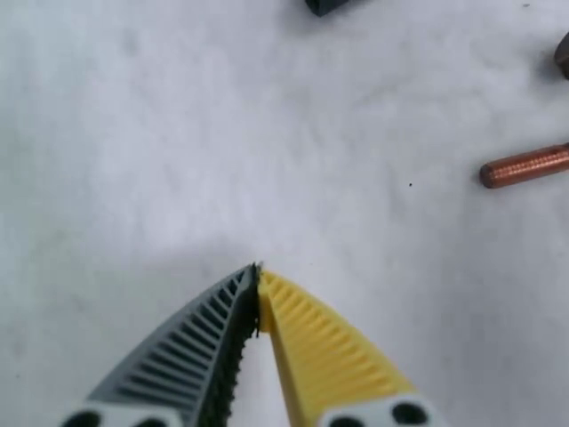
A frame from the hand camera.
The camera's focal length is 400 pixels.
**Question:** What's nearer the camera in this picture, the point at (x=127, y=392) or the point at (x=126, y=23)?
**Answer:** The point at (x=127, y=392), I think.

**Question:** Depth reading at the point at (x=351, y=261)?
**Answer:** Around 14.2 cm.

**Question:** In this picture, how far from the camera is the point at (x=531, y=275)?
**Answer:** Roughly 14.0 cm from the viewpoint.

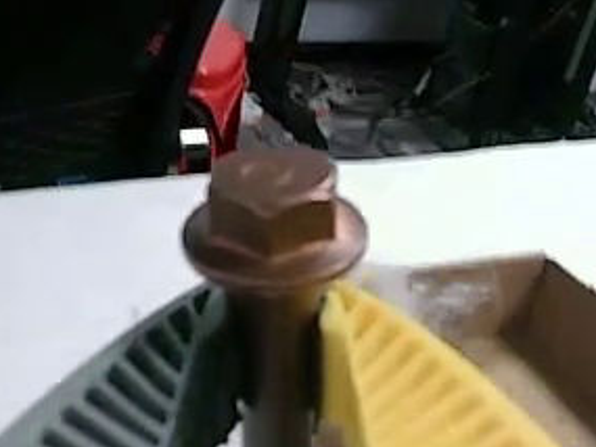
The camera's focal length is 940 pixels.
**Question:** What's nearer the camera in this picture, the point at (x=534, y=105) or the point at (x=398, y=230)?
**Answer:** The point at (x=398, y=230), I think.

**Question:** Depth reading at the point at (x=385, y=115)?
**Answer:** Around 247.9 cm.

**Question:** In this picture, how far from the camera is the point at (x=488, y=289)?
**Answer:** Roughly 46.7 cm from the viewpoint.

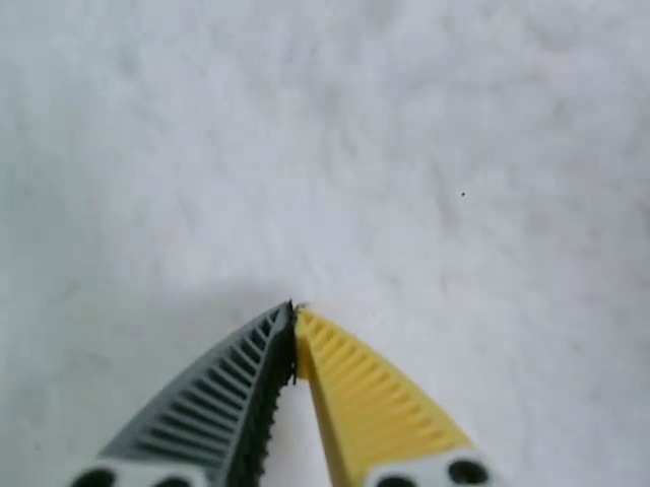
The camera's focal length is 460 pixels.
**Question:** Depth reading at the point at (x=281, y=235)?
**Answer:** Around 14.6 cm.

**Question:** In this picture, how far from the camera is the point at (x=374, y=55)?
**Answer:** Roughly 15.1 cm from the viewpoint.

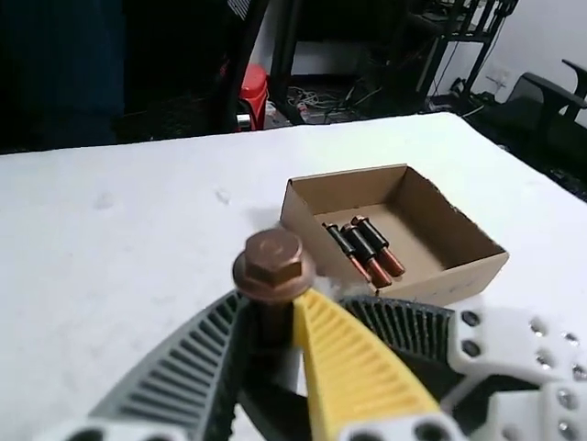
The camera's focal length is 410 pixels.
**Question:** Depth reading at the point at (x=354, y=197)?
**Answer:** Around 43.0 cm.

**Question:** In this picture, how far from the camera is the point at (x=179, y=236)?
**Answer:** Roughly 35.5 cm from the viewpoint.

